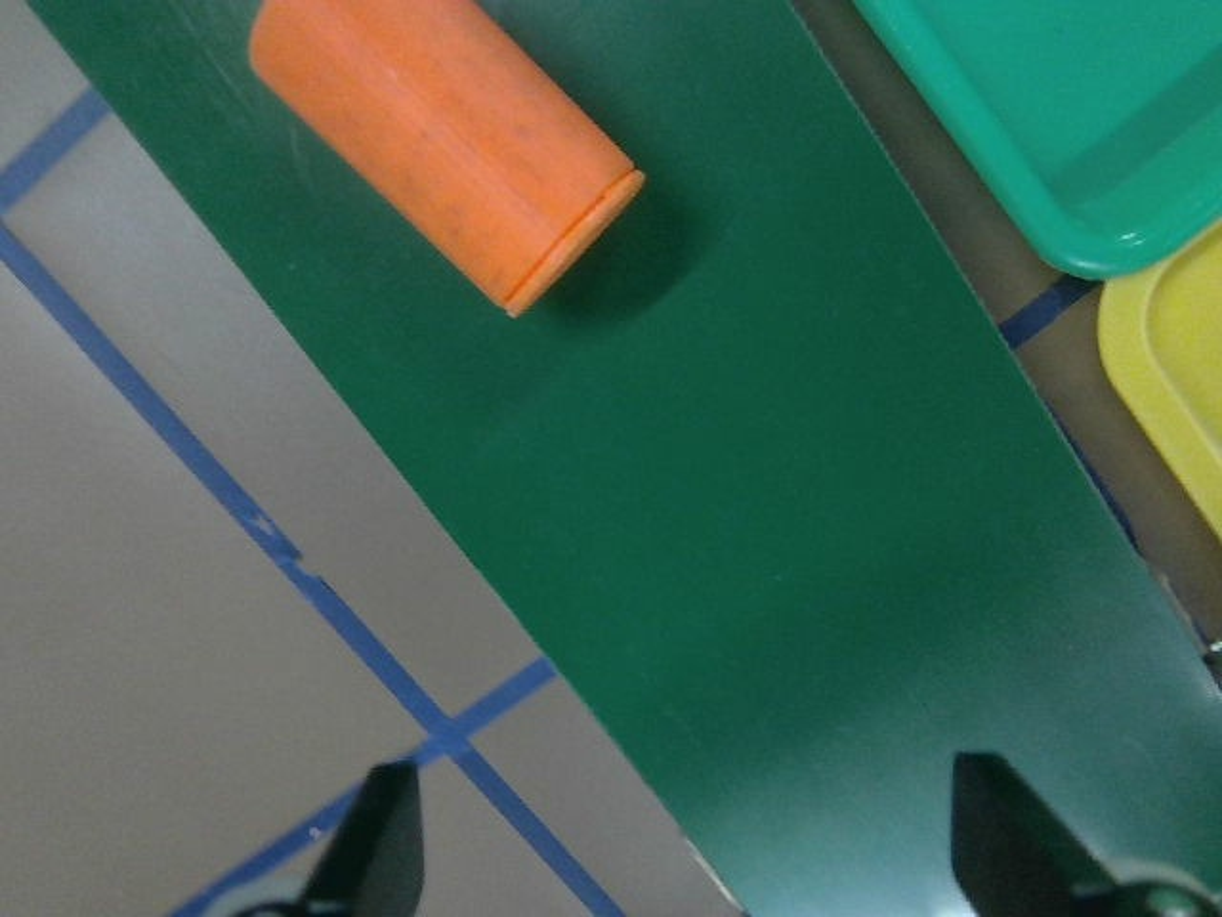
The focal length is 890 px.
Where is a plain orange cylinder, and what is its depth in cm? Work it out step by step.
Pixel: (422, 94)
Edge pixels: (371, 182), (508, 38)
Size in the image = √((508 - 371)² + (182 - 38)²) = 199 px
Physical size ≈ 4.3 cm
Distance = focal length × physical size / size in the image = 890 × 4.3 / 199 = 19.2 cm
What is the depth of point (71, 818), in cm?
35.0
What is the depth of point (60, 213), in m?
0.30
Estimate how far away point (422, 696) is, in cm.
33.2
